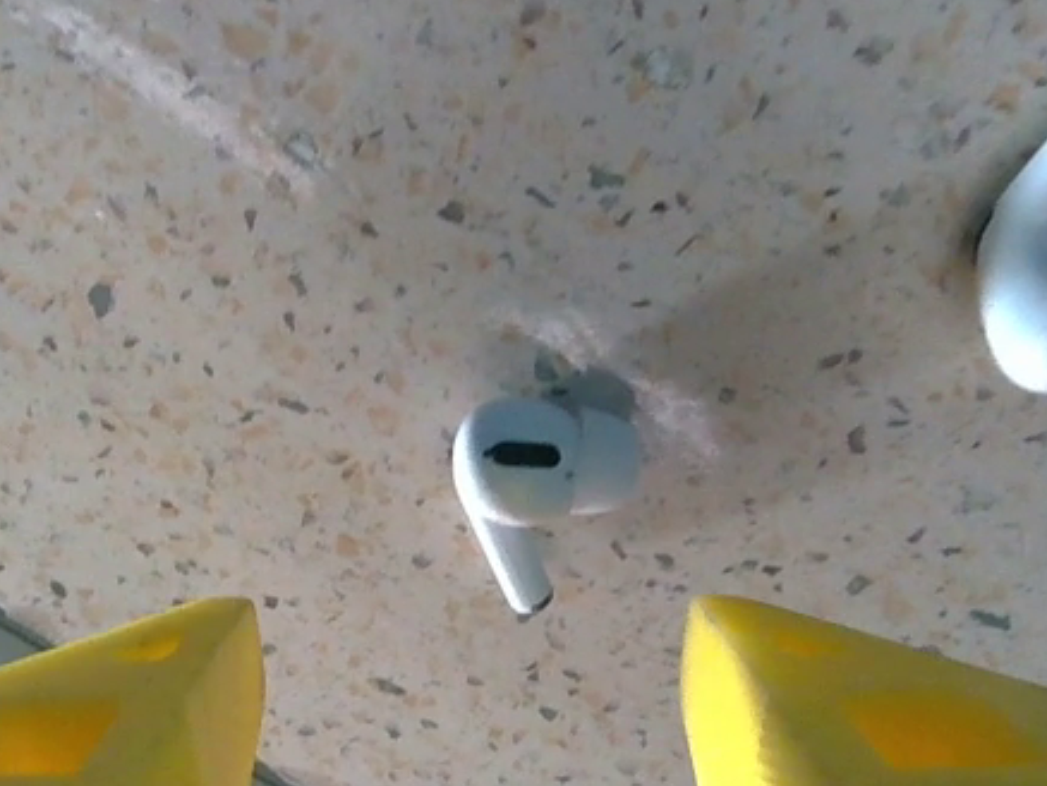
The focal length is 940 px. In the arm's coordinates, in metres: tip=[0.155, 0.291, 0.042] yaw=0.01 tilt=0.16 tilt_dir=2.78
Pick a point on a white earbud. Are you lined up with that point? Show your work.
White earbud: at (530, 475)
Spot straight below the gripper: (495, 513)
Offset right in the image ~ 0.004 m
Offset up in the image ~ 0.006 m
Image right, in the arm's axes = (cos(yaw), sin(yaw)) = (cos(0.01), sin(0.01)) = (1.000, 0.010)
Image up, in the arm's axes = (-sin(yaw), cos(yaw)) = (-0.010, 1.000)
Move = offset right * image right + offset up * image up = 0.004 * (1.000, 0.010) + 0.006 * (-0.010, 1.000) = (0.004, 0.006) m
New position = tip + move = (0.155, 0.291) + (0.004, 0.006) = (0.159, 0.297) m
Length of the move = sqrt(0.004**2 + 0.006**2) = 0.007 m
Lined up (within 0.02 m)? 0.007 < 0.02, so yes
